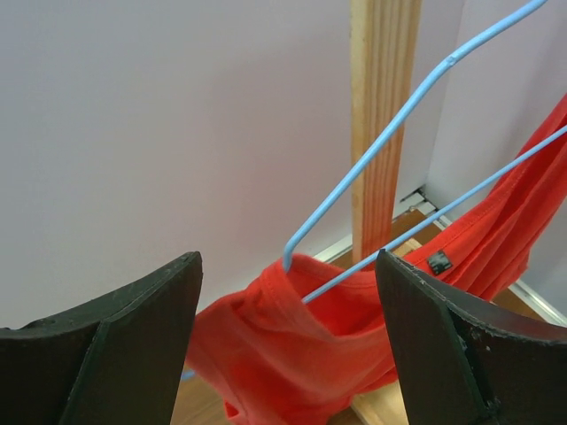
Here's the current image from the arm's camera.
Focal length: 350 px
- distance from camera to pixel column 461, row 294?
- 3.8 inches
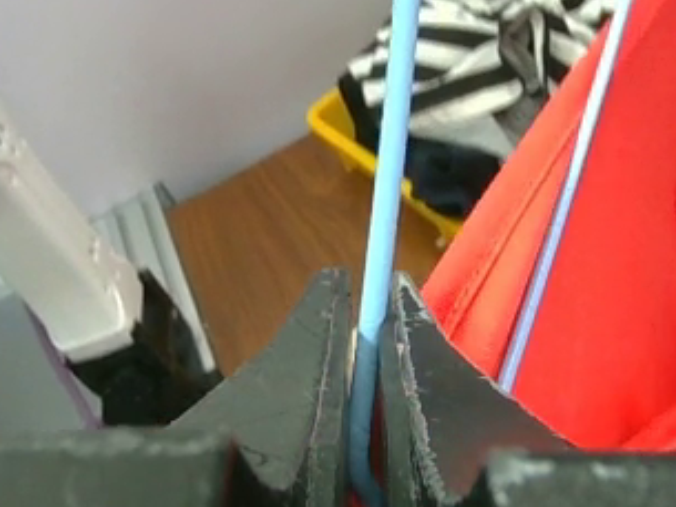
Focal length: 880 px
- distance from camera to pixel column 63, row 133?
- 33.7 inches
